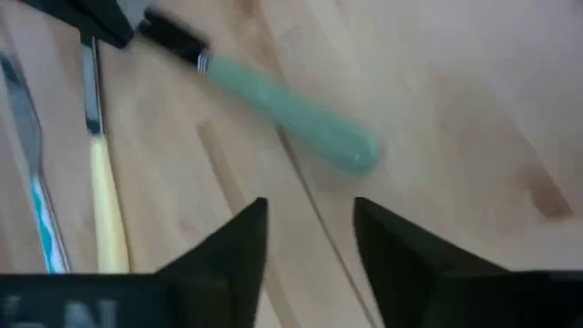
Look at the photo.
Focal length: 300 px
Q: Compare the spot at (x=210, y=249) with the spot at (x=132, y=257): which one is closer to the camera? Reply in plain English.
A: Weighing the spot at (x=210, y=249) against the spot at (x=132, y=257) for camera distance, the nearer is the spot at (x=210, y=249).
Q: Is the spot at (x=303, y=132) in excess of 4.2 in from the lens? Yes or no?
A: yes
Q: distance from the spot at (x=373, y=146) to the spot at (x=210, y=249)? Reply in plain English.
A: Between the spot at (x=373, y=146) and the spot at (x=210, y=249), the distance is 3.4 in.
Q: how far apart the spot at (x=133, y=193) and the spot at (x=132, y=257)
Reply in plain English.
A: Taking depth into account, the spot at (x=133, y=193) and the spot at (x=132, y=257) are 1.6 in apart.
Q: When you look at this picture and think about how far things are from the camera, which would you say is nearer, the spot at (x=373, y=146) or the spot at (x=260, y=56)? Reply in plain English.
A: Of the spot at (x=373, y=146) and the spot at (x=260, y=56), the lower depth value goes to the spot at (x=373, y=146).
